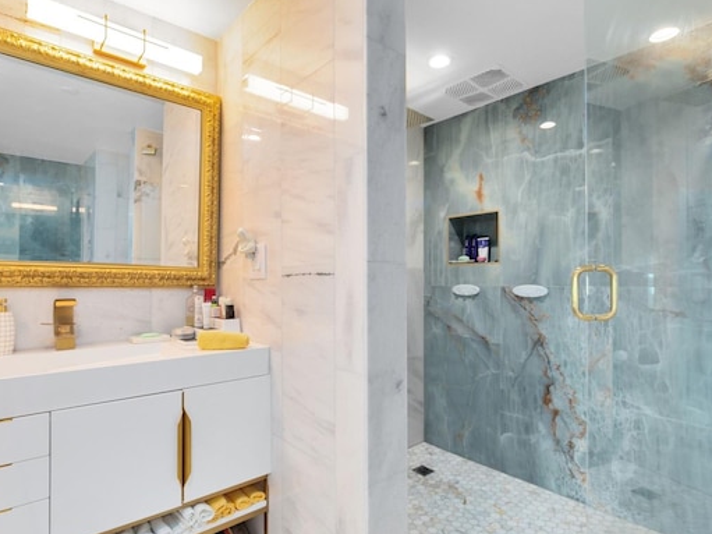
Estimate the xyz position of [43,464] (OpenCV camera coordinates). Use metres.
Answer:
(-0.82, 0.52, 1.01)

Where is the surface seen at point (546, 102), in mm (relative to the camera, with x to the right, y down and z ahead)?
(1107, -948, 2267)

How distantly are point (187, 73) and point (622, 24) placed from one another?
179 cm

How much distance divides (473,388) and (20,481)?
7.56 feet

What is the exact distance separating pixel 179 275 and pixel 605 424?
2.02 m

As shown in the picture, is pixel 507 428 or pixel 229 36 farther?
pixel 507 428

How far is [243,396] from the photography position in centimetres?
137

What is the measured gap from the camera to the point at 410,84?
2.28 meters

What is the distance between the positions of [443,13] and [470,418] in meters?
2.31

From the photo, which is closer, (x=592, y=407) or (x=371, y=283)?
(x=371, y=283)

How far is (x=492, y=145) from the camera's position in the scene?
2.53 meters

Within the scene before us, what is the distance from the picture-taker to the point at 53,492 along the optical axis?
1.02 meters

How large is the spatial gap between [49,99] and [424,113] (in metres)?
2.06

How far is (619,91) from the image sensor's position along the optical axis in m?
1.48

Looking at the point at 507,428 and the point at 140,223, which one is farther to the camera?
the point at 507,428

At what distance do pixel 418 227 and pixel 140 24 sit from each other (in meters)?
2.00

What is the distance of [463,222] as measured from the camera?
2.80 meters

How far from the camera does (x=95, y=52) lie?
157cm

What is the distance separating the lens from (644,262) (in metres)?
1.43

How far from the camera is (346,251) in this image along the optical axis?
114 centimetres

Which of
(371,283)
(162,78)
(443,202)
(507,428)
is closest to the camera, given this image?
(371,283)

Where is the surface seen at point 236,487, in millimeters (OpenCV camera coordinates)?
(-424, 782, 1355)

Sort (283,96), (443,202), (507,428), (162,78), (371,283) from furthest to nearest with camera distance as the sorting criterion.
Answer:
(443,202), (507,428), (162,78), (283,96), (371,283)
